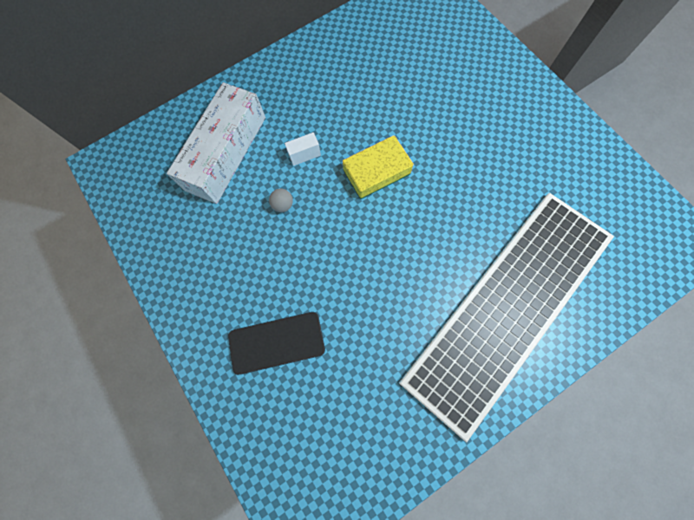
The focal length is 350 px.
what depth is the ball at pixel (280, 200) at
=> 61.2cm
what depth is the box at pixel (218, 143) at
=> 61.4cm
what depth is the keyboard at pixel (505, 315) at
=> 57.3cm
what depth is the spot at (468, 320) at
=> 57.0cm
